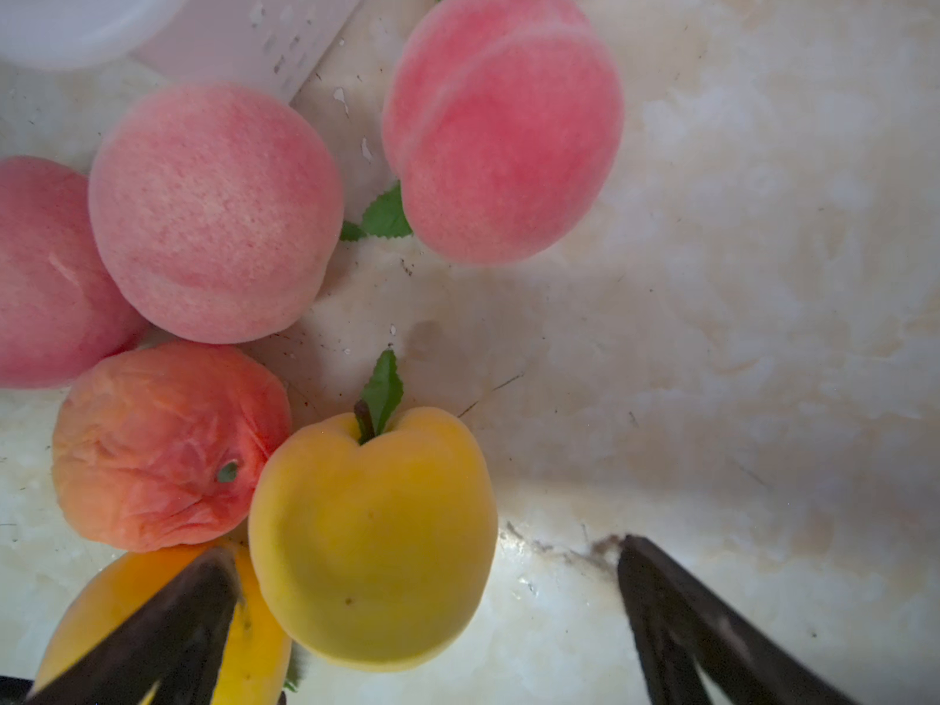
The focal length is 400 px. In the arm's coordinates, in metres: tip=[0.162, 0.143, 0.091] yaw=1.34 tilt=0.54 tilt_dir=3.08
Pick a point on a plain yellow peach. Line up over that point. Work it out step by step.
Plain yellow peach: pixel (372, 536)
Where the gripper would land: (435, 537)
Gap right in the picture: about -0.017 m
Gap up in the picture: about 0.001 m
Picture right, in the arm's axes = (cos(yaw), sin(yaw)) = (cos(1.34), sin(1.34)) = (0.229, 0.973)
Picture up, in the arm's axes = (-sin(yaw), cos(yaw)) = (-0.973, 0.229)
Move = gap right * picture right + gap up * picture up = -0.017 * (0.229, 0.973) + 0.001 * (-0.973, 0.229) = (-0.005, -0.016) m
Target = tip + move = (0.162, 0.143) + (-0.005, -0.016) = (0.157, 0.127) m
Length of the move = sqrt((-0.005)^2 + (-0.016)^2) = 0.017 m
Lined up to begin with (within 0.02 m)? 0.017 < 0.02, so yes
